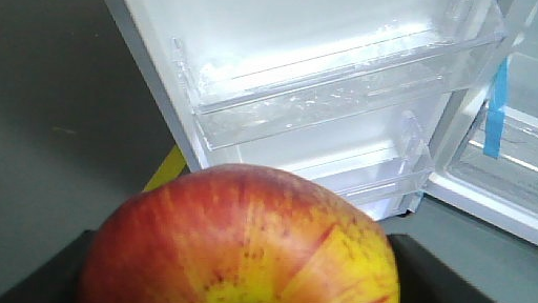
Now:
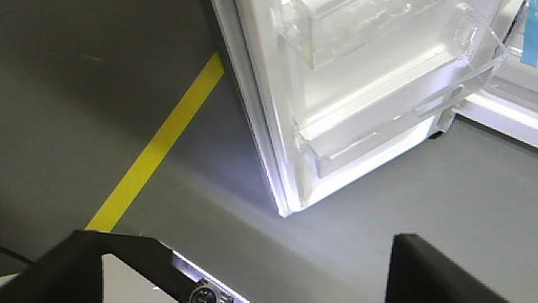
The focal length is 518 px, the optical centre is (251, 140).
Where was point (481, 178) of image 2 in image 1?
[451, 257]
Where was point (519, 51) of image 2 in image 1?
[480, 145]
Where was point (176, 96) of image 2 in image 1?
[151, 171]
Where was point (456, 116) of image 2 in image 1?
[424, 195]
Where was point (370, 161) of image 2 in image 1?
hidden
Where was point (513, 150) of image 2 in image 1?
[480, 230]
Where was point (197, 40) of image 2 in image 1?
hidden
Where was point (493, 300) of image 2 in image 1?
on the gripper
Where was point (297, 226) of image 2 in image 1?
out of view
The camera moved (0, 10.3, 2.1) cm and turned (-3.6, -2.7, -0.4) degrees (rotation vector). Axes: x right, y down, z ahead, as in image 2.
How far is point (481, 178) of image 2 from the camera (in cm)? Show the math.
Same point in image 1: (451, 257)
Lens distortion: small
Without the rotation = (451, 257) rotated by (3.6, 2.7, 0.4) degrees = (476, 227)
Parallax in y = 227 − 178 = 49 px
Pixels from centre = 227 − 140 = 87 px
Depth = (focal length × move down − pixels from centre × move ahead) / parallax = (518 × 10.3 − 87 × 2.1) / 49 = (5335.4 − 182.7) / 49 = 5152.7 / 49 = 105.2 cm
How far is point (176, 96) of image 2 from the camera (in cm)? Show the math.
Same point in image 1: (151, 171)
Lens distortion: small
Without the rotation = (151, 171) rotated by (3.6, 2.7, 0.4) degrees = (176, 138)
Parallax in y = 138 − 96 = 42 px
Pixels from centre = 138 − 140 = -2 px
Depth = (focal length × move down − pixels from centre × move ahead) / parallax = (518 × 10.3 − (-2) × 2.1) / 42 = (5335.4 − (-4.2)) / 42 = 5339.6 / 42 = 127.1 cm
